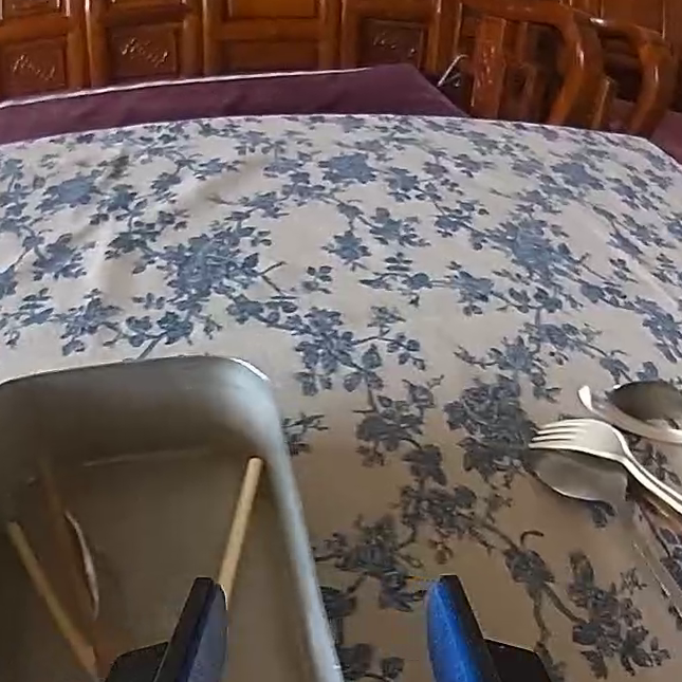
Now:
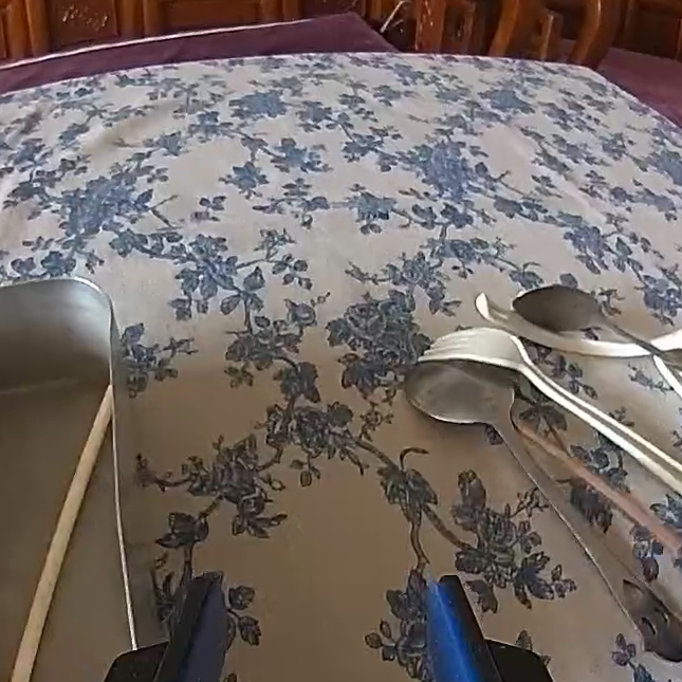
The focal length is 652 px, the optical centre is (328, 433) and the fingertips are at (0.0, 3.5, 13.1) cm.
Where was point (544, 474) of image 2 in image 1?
[645, 553]
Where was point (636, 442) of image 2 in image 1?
out of view
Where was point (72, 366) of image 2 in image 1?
[213, 437]
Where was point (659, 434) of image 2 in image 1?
out of view
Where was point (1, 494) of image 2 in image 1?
[146, 561]
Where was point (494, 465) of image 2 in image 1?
[599, 546]
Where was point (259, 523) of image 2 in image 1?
[402, 598]
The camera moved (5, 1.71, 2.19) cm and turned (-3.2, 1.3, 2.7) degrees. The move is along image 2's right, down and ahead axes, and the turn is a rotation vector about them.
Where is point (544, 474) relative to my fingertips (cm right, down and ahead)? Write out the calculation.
Match in image 1: (645, 553)
Lens distortion: too large to triangulate
Depth ≈ 24.7 cm
Right of the camera ≈ 8.5 cm
Down from the camera ≈ 1.6 cm
From the fingertips = (right, down, depth) - fingertips = (8.5, 1.6, 24.7) - (0.0, 3.5, 13.1) = (8.5, -1.9, 11.6) cm
Is that point where the fingertips would close? no
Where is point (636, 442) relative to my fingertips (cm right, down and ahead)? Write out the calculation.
Match in image 1: out of view, so can't triangulate
Depth ≈ 25.2 cm
Right of the camera ≈ 12.9 cm
Down from the camera ≈ 0.4 cm
From the fingertips = (right, down, depth) - fingertips = (12.9, 0.4, 25.2) - (0.0, 3.5, 13.1) = (12.9, -3.1, 12.1) cm
Is that point where the fingertips would close? no
